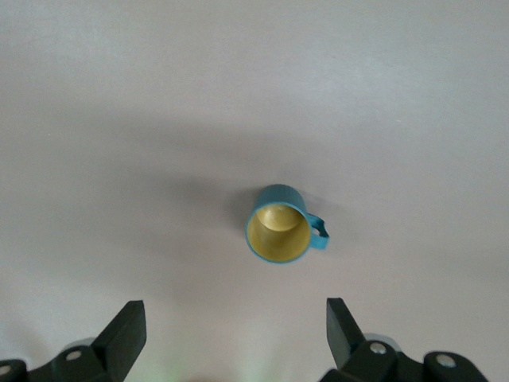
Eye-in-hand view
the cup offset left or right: 48 millimeters right
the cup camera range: 447 millimeters
